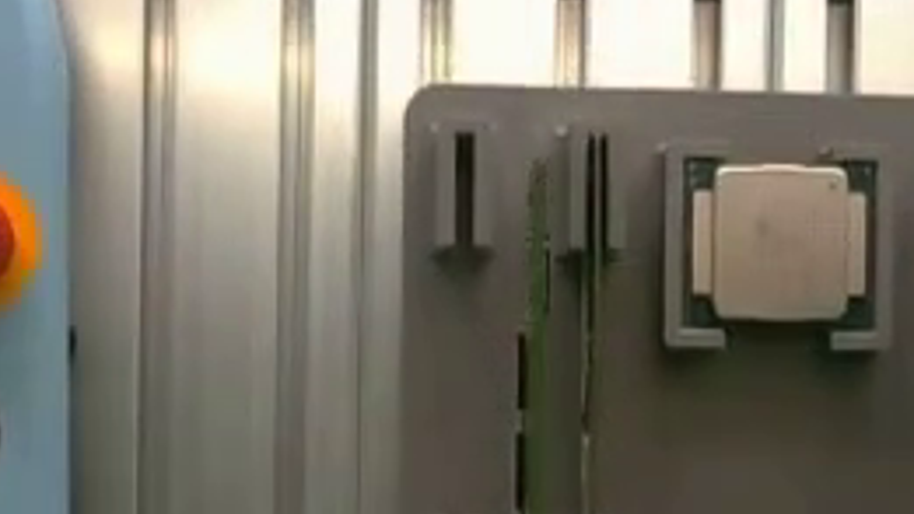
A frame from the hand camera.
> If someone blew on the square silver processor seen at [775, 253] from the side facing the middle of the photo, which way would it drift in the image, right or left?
right
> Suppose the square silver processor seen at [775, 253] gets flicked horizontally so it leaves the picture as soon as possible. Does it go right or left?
right
